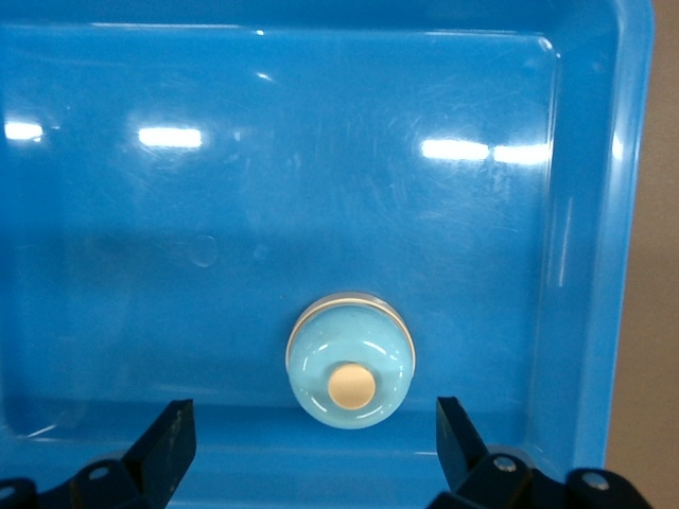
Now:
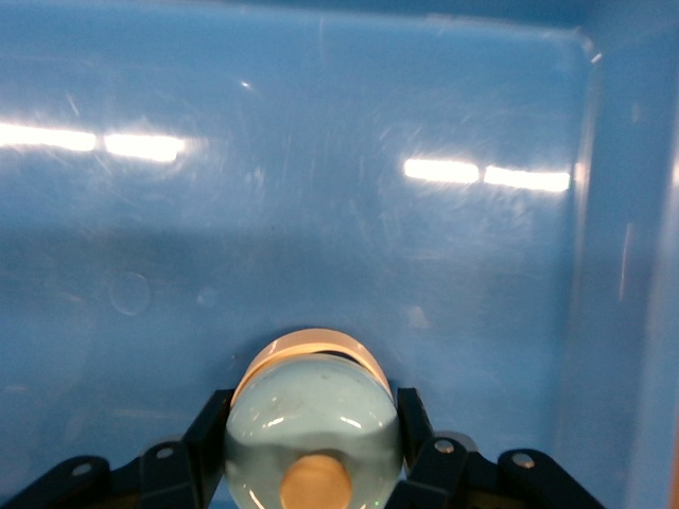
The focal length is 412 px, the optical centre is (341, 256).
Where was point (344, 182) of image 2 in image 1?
[362, 161]
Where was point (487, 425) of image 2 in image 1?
[478, 347]
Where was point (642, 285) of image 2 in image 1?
[591, 232]
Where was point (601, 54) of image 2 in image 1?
[558, 54]
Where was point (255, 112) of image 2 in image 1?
[292, 110]
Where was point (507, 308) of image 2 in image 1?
[491, 255]
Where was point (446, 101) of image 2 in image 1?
[439, 94]
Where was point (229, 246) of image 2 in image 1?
[276, 213]
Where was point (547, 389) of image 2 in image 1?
[525, 318]
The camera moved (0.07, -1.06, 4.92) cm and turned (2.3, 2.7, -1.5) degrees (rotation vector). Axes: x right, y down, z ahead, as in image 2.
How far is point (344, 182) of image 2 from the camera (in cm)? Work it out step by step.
In image 1: (362, 161)
Lens distortion: small
Corrected for the turn = (362, 161) rotated by (-2.3, -2.7, 1.5) degrees = (345, 179)
Shift in y = 179 - 182 = -3 px, too small to triangulate
Depth by eye ≈ 15.5 cm
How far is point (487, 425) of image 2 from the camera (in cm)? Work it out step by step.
In image 1: (478, 347)
Lens distortion: small
Corrected for the turn = (478, 347) rotated by (-2.3, -2.7, 1.5) degrees = (455, 366)
Shift in y = 366 - 425 = -59 px
Pixels from centre = 366 - 256 = 110 px
Depth = (focal length * move down - pixels from centre * move ahead) / shift = (412 * (-1.06) - 110 * 4.92) / (-59) = (-436.72 - 541.2) / (-59) = -977.92 / (-59) = 16.6 cm
